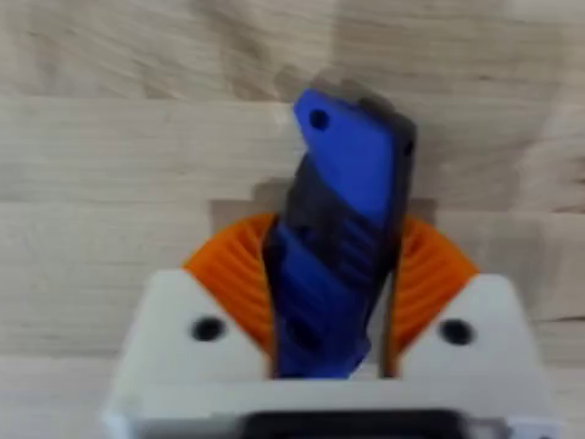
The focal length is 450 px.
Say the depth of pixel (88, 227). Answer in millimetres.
224 mm
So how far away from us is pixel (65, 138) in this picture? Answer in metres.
0.204 m
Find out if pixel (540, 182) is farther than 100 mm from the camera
Yes
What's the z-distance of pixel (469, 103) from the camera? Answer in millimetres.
190 mm
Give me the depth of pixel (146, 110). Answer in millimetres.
197 mm
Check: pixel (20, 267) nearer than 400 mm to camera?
Yes
